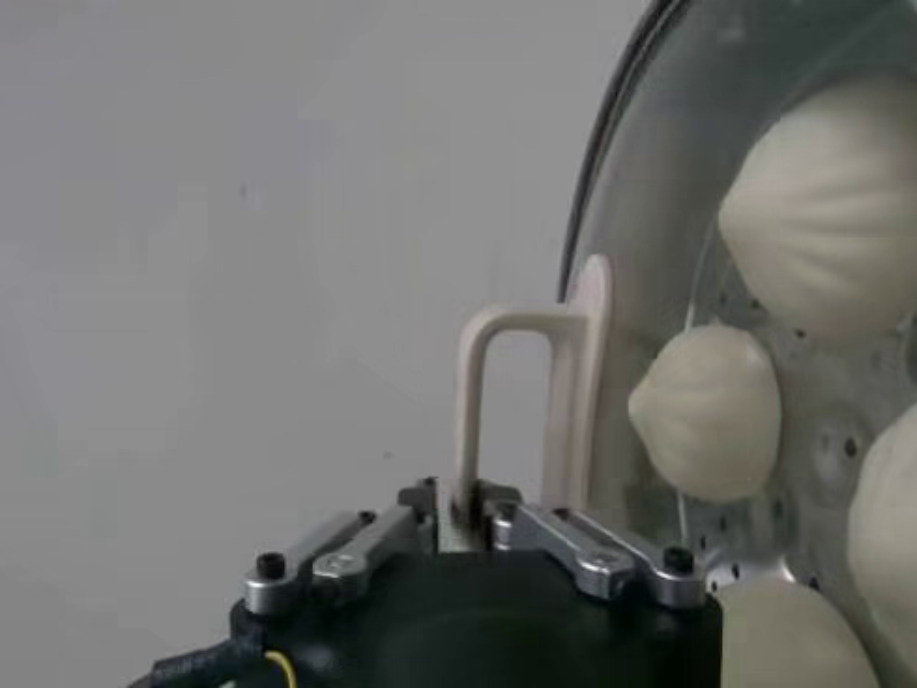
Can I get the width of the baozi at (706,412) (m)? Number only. 0.057
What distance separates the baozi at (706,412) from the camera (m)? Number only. 0.248
